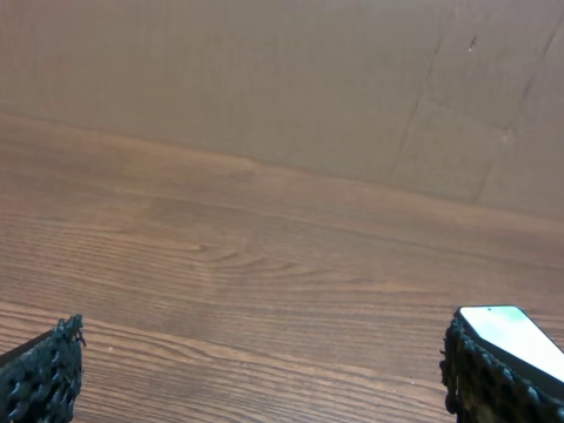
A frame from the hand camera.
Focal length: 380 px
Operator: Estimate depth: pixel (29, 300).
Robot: 29.6 cm
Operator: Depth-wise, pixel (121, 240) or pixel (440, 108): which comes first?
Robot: Pixel (121, 240)
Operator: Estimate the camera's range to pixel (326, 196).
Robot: 54.8 cm
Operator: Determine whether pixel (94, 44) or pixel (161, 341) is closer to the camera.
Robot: Pixel (161, 341)
